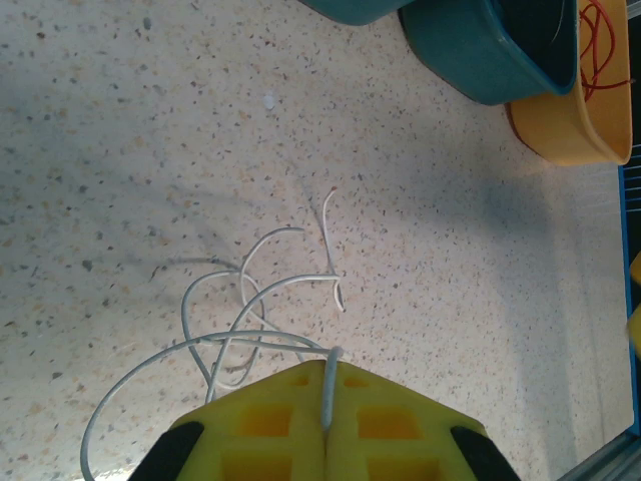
(1) depth from camera for the spot at pixel (535, 366)
(in m)
Solution: 0.378 m
(2) Camera distance of the spot at pixel (140, 327), in m?
Solution: 0.156 m
(3) the spot at pixel (309, 127) vs the spot at pixel (519, 149), which is further away
Solution: The spot at pixel (519, 149)
(4) Kindly provide the distance between the spot at pixel (476, 29) and the spot at pixel (535, 366). (in m)
Solution: 0.310 m
